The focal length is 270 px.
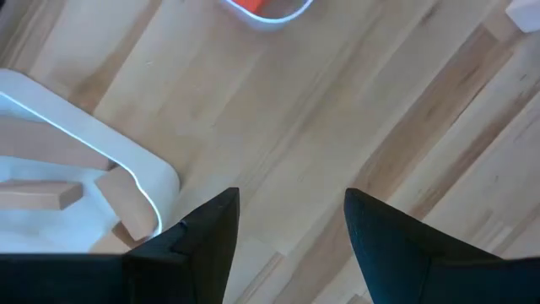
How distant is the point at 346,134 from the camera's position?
0.824 feet

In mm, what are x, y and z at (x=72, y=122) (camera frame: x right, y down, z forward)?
(-154, -25, 209)

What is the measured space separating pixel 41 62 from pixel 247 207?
21.2 centimetres

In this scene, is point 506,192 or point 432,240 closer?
point 432,240

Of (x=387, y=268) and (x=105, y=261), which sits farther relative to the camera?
(x=387, y=268)

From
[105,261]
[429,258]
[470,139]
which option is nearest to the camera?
[105,261]

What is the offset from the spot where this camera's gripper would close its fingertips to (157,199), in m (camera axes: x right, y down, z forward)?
(-0.087, 0.011, 0.074)

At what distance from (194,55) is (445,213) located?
0.283 meters

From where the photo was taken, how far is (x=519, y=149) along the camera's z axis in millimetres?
264

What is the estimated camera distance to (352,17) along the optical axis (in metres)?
0.229

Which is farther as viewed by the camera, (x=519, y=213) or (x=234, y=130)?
(x=519, y=213)

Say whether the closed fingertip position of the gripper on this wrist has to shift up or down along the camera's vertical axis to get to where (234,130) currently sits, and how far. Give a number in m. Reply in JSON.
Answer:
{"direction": "up", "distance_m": 0.041}

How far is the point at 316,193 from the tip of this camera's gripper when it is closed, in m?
0.157

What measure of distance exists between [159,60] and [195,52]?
0.031 metres

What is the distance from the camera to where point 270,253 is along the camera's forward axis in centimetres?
27.3

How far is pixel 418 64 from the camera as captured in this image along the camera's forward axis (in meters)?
0.241

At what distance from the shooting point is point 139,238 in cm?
22.8

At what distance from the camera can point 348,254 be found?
0.278 metres

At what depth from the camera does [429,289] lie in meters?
0.062

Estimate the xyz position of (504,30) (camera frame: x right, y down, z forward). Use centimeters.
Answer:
(20.6, -10.9, 23.9)

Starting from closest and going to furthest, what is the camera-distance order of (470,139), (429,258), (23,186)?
(429,258) < (23,186) < (470,139)

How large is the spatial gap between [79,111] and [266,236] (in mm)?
199

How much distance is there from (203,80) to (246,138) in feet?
0.204

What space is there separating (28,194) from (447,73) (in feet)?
1.211

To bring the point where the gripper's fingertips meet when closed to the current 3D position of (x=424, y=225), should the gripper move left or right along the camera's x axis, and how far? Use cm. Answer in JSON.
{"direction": "right", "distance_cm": 3.2}

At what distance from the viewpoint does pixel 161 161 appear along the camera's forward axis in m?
0.241

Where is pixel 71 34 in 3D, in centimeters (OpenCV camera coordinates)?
(-16.2, -9.8, 21.9)
